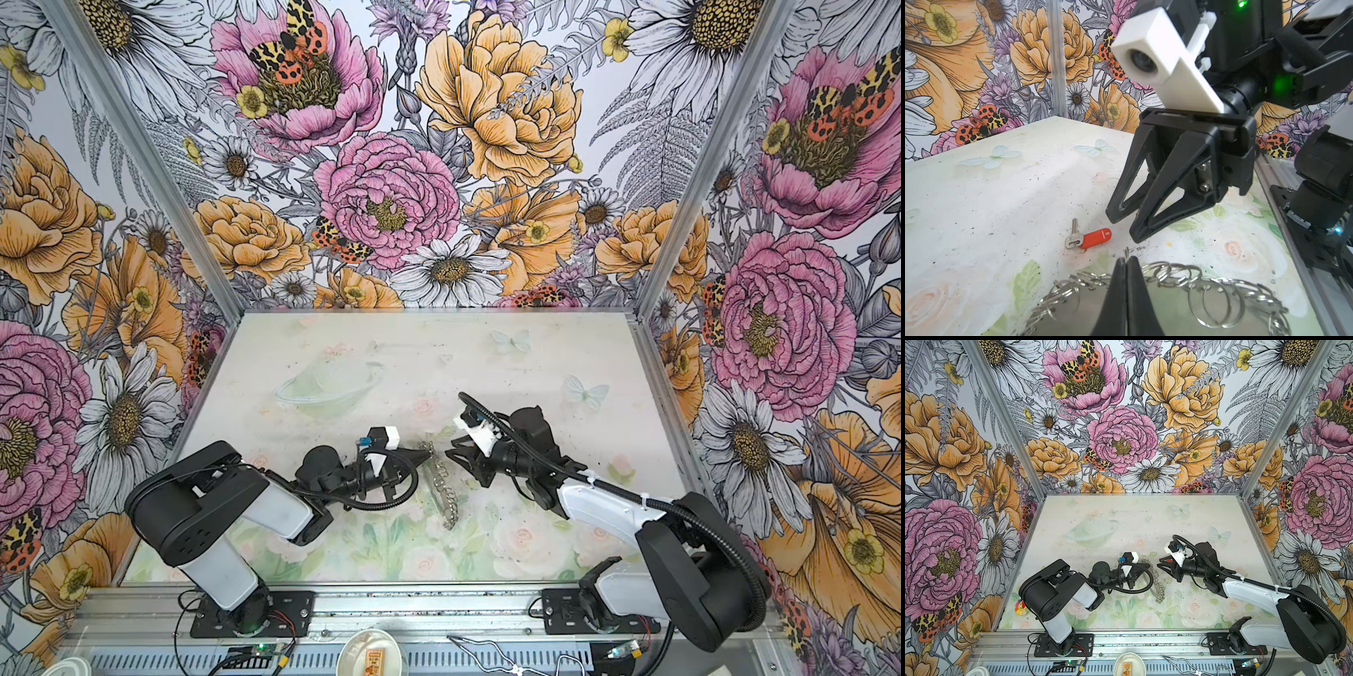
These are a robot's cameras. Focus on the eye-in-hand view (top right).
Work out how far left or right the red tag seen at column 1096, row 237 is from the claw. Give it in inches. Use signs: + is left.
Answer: 1.6
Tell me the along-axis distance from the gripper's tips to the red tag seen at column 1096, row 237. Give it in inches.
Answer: 5.2
